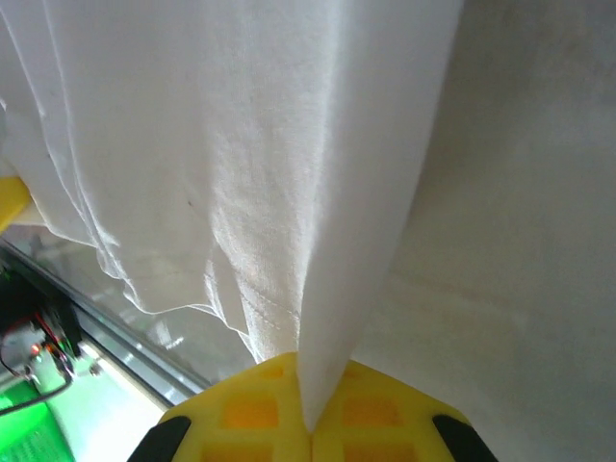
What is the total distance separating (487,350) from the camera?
8.6cm

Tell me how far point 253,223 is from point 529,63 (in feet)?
0.271

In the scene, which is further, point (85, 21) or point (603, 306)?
point (85, 21)

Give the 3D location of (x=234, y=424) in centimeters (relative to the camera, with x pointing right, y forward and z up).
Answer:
(-1.2, 6.4, -3.3)

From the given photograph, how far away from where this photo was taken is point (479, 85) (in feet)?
0.223

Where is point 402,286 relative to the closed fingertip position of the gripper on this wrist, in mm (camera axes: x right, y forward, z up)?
(23, 2, 22)

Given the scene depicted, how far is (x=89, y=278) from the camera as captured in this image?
0.262 m

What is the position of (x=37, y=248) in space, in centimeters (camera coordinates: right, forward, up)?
(-23.6, 33.2, -1.5)

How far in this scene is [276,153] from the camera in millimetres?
105

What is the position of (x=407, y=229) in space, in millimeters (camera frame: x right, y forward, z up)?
(24, 88, 1)

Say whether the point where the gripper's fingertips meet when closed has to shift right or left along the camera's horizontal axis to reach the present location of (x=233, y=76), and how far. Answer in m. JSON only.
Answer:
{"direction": "left", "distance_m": 0.021}

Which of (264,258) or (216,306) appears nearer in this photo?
(264,258)

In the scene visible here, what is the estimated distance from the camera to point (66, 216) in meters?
0.215

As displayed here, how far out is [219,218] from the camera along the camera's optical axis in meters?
0.131

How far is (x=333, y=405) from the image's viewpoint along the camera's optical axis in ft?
0.221

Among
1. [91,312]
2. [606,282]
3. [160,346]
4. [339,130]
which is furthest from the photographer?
[91,312]

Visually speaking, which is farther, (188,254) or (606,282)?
(188,254)

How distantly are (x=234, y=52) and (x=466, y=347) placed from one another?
0.095 m

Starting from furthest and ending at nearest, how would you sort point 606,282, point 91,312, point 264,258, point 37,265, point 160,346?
point 37,265
point 91,312
point 160,346
point 264,258
point 606,282

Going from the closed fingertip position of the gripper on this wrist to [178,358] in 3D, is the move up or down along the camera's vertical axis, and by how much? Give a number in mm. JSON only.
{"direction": "down", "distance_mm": 35}

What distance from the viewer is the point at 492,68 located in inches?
2.59

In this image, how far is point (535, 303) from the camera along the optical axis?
0.075m

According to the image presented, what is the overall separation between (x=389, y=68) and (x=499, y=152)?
2.7 cm

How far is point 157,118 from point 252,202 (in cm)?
5.0

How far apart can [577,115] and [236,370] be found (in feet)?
0.506

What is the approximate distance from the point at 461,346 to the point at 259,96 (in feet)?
0.267

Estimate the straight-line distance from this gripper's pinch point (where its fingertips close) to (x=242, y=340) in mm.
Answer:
68
